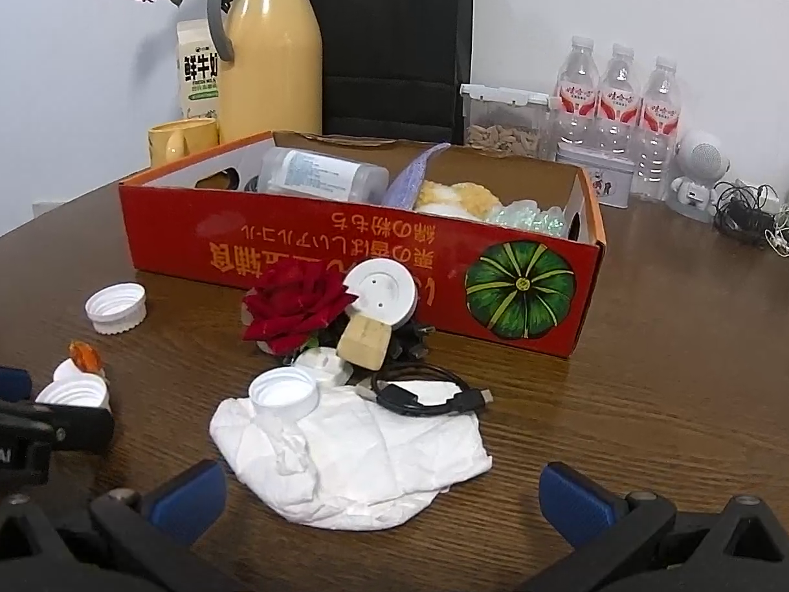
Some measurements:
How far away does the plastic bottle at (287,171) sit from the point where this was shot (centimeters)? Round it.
32 cm.
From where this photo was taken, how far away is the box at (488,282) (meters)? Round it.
0.25 m.
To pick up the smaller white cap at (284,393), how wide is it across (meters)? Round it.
0.03 m.
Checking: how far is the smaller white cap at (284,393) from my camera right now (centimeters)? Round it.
20 cm.
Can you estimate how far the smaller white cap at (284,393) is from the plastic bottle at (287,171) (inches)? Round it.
8 in.
